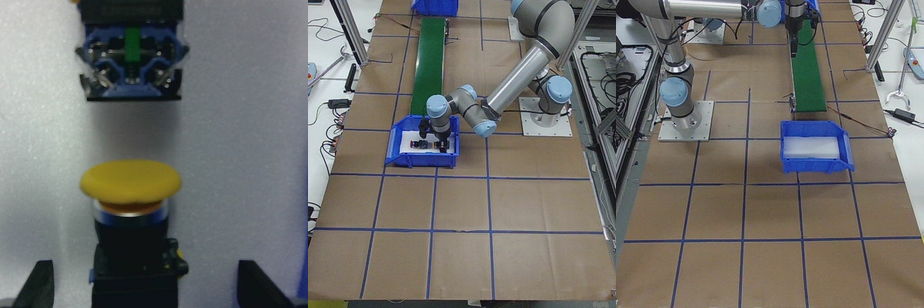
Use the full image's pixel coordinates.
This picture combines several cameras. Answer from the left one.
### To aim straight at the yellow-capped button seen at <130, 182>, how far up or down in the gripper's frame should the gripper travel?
up: 5.3 cm

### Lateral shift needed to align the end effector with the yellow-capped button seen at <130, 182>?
left: 1.0 cm

